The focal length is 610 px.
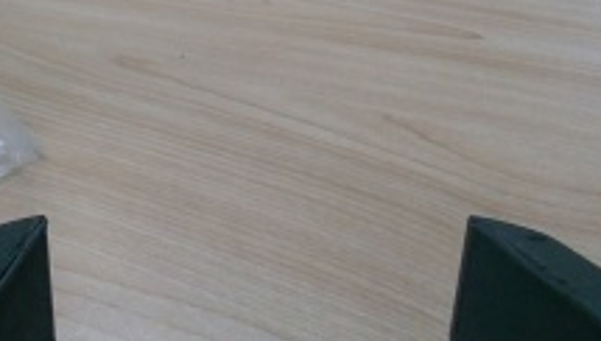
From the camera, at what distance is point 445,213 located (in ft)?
0.678

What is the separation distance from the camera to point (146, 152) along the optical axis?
22.2cm

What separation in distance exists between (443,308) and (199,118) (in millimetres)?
111

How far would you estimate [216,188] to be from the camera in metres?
0.211

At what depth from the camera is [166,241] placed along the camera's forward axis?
196 mm

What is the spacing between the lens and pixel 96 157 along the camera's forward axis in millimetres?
219

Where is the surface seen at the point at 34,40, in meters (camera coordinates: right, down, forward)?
(-0.120, -0.060, 0.265)

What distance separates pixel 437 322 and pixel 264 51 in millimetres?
133

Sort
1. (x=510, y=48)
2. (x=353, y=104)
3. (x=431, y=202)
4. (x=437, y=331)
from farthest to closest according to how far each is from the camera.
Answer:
1. (x=510, y=48)
2. (x=353, y=104)
3. (x=431, y=202)
4. (x=437, y=331)

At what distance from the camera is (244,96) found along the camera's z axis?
0.241 metres

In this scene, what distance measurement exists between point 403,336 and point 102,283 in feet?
0.307

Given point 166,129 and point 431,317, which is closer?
point 431,317

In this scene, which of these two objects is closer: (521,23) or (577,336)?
(577,336)

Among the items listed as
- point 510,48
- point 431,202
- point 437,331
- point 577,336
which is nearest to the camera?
point 577,336

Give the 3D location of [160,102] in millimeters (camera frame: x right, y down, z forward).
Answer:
(-56, -27, 239)

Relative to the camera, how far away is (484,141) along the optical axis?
0.227 m

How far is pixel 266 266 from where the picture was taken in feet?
0.628

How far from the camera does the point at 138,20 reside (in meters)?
0.272

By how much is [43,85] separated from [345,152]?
129 millimetres

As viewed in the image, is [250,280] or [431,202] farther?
[431,202]

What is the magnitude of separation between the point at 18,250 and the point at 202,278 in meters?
0.108

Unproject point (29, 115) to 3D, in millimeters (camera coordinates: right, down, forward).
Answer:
(-110, -23, 234)

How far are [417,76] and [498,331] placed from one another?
0.547 feet
